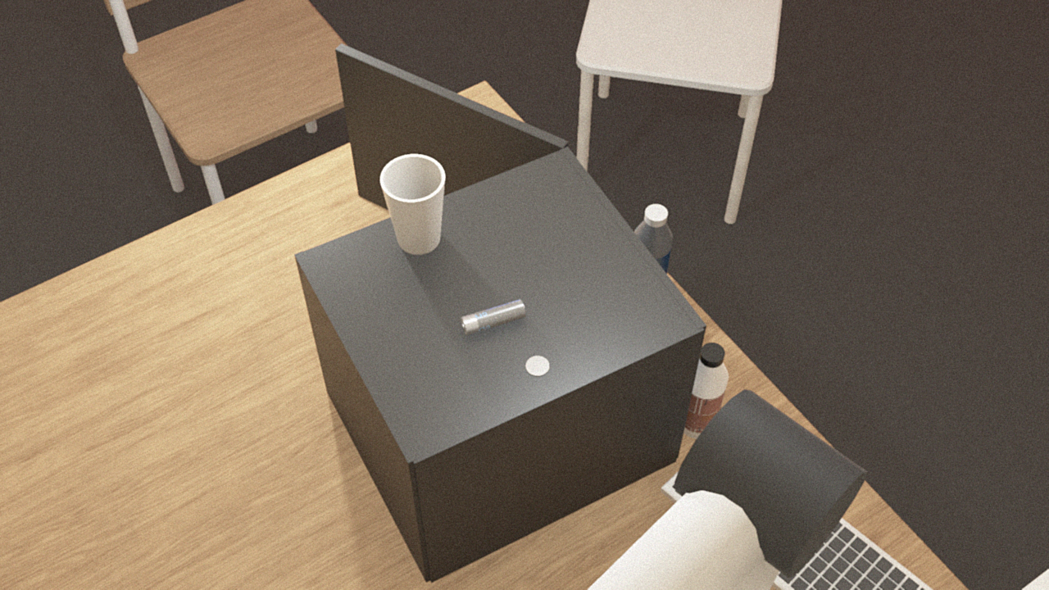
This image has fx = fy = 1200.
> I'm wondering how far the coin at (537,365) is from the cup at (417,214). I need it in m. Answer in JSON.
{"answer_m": 0.22}
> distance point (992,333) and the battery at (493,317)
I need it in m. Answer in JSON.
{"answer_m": 1.84}
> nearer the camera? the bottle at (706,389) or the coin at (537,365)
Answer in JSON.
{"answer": "coin"}
